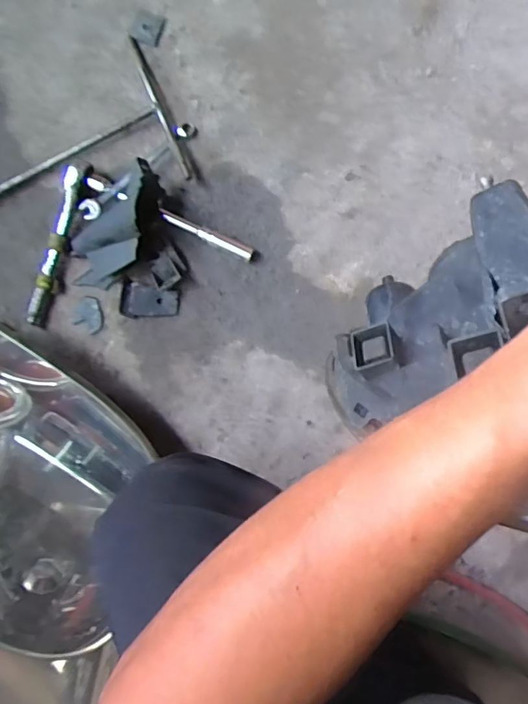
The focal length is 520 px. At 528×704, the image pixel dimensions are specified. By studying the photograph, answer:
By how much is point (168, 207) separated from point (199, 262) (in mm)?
71

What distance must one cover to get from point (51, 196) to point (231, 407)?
35.0 cm

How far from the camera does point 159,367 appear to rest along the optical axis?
594 mm

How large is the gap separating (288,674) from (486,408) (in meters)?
0.12

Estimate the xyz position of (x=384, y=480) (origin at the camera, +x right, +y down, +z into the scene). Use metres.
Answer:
(0.043, 0.046, 0.184)

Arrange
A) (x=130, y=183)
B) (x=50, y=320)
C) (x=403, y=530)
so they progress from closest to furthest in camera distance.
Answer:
(x=403, y=530) → (x=130, y=183) → (x=50, y=320)

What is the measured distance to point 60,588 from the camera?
488 millimetres

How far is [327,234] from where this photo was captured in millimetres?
569

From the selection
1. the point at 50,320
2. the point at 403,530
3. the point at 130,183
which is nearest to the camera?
the point at 403,530

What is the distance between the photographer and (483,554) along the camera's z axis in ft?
1.84

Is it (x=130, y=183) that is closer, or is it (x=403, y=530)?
(x=403, y=530)

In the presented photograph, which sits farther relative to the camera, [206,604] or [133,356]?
[133,356]

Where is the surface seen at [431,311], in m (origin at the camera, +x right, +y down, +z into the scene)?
(0.111, -0.027, 0.343)

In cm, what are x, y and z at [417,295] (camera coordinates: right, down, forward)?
(10.7, -3.9, 35.8)

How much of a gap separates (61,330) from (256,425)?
0.840ft

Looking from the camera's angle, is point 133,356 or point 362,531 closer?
point 362,531

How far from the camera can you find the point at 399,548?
0.587 feet

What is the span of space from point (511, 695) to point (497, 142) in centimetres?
59.3

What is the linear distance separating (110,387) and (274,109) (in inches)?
14.44

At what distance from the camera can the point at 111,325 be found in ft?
1.97

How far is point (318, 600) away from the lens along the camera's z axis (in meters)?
0.18

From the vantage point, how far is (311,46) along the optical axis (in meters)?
0.57

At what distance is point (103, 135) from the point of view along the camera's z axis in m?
0.60
